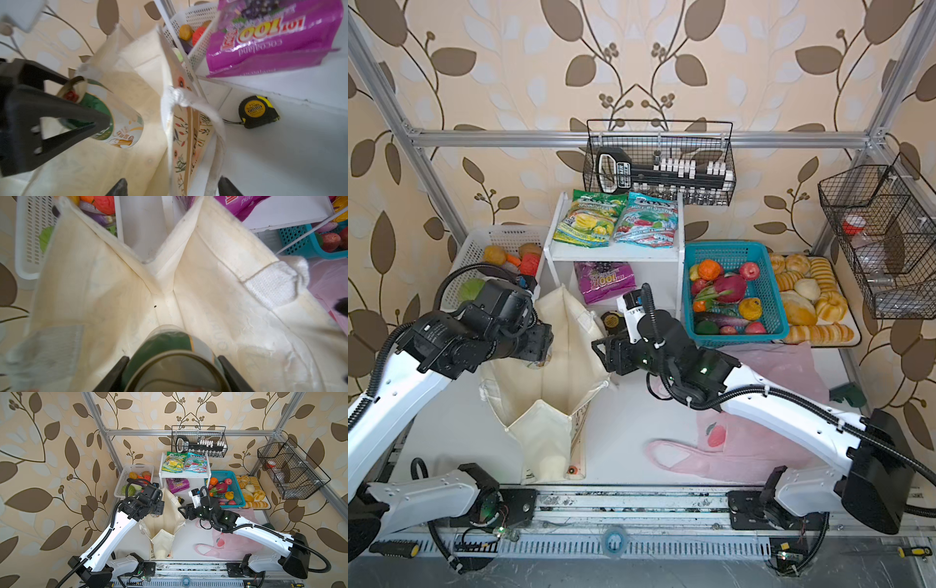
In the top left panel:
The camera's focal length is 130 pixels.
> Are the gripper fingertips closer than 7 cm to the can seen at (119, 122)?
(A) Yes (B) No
B
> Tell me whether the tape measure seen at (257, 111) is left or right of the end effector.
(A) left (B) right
B
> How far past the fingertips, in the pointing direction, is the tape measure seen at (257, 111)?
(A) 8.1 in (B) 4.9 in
A
